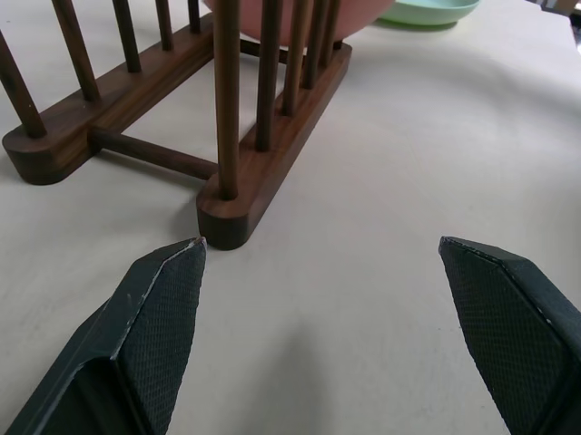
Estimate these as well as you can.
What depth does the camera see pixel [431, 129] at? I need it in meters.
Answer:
Estimated at 0.245 meters.
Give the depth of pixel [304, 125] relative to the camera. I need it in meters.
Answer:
It's 0.199 meters away.
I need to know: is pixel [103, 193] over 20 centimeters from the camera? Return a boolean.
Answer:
False
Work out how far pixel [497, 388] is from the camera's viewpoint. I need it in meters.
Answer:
Looks like 0.076 meters.
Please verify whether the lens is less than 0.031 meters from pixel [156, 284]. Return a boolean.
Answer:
False
